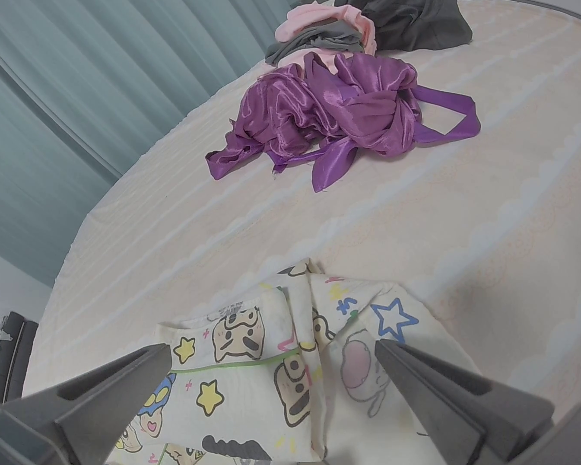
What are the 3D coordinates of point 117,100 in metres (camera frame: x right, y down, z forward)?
(-0.991, -0.787, 0.963)

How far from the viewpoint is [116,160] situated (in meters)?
1.17

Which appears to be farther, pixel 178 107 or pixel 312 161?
pixel 178 107

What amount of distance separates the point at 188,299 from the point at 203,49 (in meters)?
1.40

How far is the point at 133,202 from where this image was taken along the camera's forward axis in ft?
1.77

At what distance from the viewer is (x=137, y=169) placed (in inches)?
33.10

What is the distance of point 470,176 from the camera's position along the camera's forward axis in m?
0.14

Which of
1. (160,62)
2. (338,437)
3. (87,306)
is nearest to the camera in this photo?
(338,437)

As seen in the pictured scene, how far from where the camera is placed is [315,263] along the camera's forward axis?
0.17m

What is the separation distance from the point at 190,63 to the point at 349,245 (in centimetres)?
142.0

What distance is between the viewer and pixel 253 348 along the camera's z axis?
0.414ft

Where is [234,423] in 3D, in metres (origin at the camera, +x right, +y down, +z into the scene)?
(-0.030, 0.112, 0.104)

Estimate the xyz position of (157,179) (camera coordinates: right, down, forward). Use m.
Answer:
(-0.351, -0.142, 0.527)

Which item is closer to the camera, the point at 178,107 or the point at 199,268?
the point at 199,268

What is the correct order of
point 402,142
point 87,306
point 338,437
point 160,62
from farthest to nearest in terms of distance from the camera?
1. point 160,62
2. point 87,306
3. point 402,142
4. point 338,437

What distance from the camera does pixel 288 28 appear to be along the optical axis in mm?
278

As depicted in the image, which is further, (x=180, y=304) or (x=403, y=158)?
(x=180, y=304)

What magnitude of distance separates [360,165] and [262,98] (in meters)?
0.14

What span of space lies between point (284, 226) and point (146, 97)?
1406mm

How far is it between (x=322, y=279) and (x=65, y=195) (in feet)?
6.25

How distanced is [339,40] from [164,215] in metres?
0.40

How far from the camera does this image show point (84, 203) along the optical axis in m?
1.21

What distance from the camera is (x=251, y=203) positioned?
250 mm
